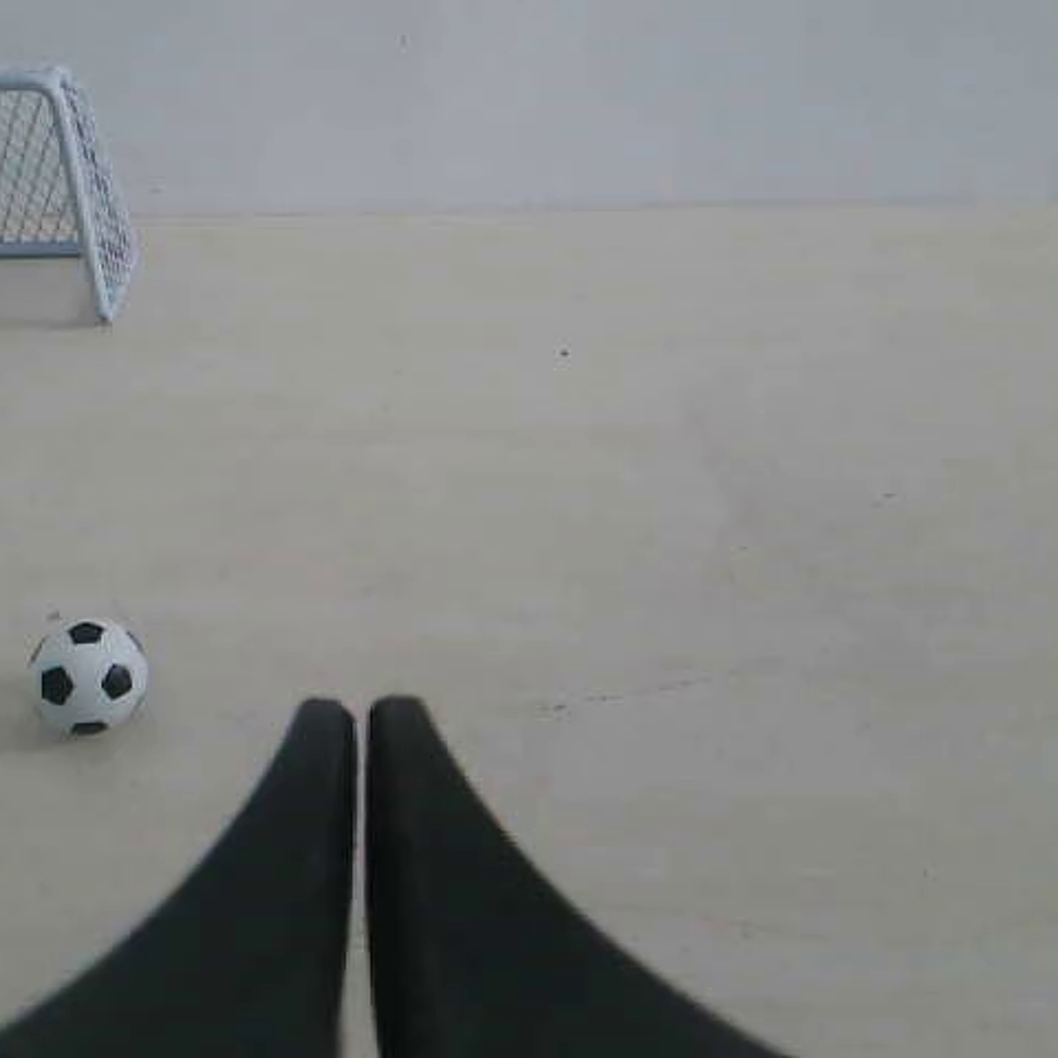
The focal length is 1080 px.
(1) Which image direction, right or left, takes a centred tool away from the soccer ball?
Solution: right
(2) With pixel columns counted from the left edge, is the soccer ball's column minus the centre column positive or negative?
Solution: negative
